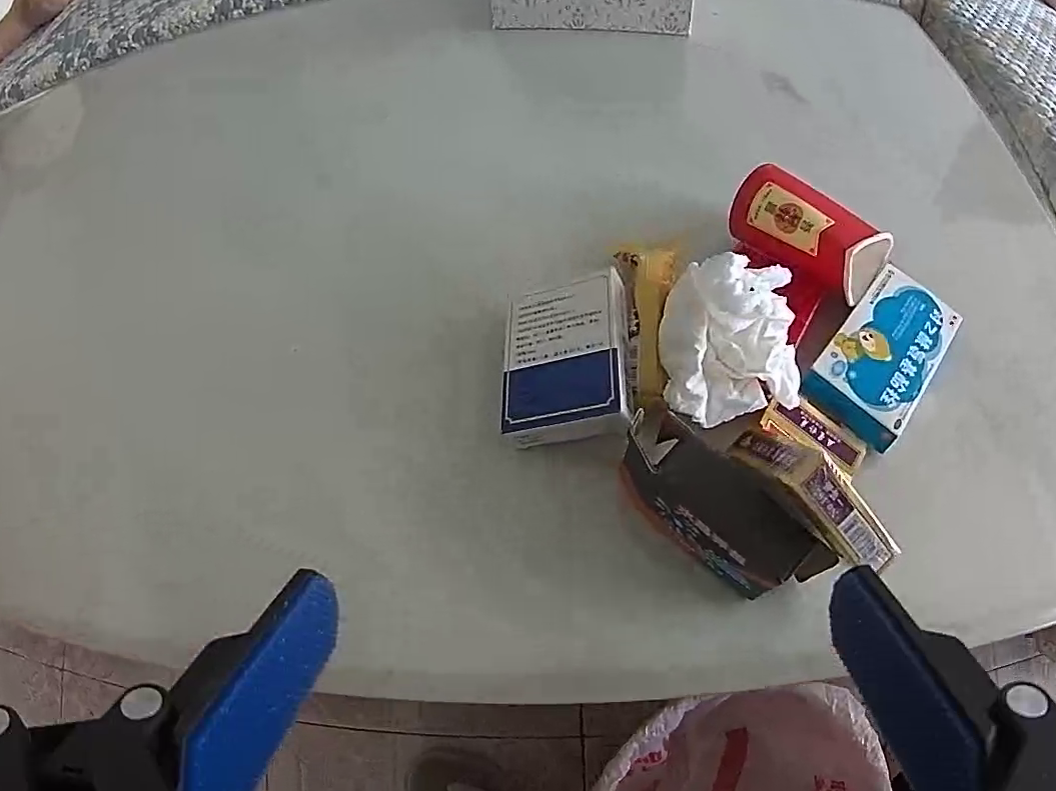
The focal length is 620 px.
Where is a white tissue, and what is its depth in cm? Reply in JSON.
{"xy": [725, 324], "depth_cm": 27.0}
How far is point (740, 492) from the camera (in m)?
0.246
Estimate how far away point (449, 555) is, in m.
0.286
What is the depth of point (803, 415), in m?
0.301
